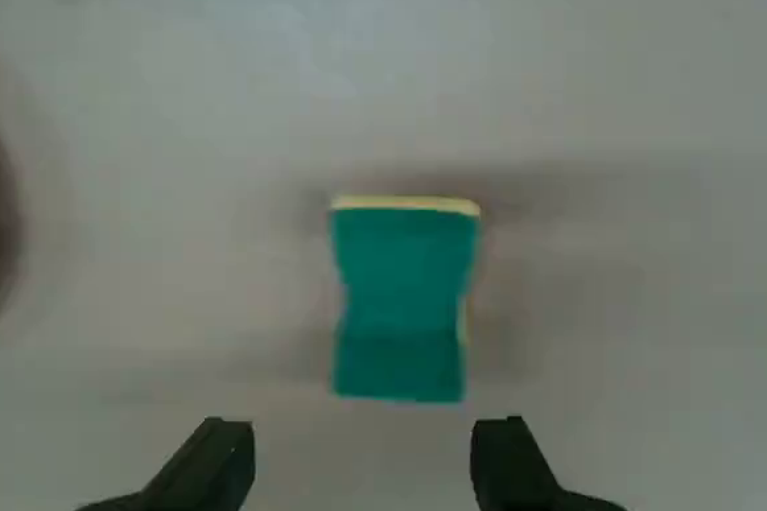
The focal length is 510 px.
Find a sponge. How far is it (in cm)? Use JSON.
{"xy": [404, 301], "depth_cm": 25.1}
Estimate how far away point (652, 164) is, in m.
0.251
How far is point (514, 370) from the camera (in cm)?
28.5
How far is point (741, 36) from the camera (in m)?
0.233
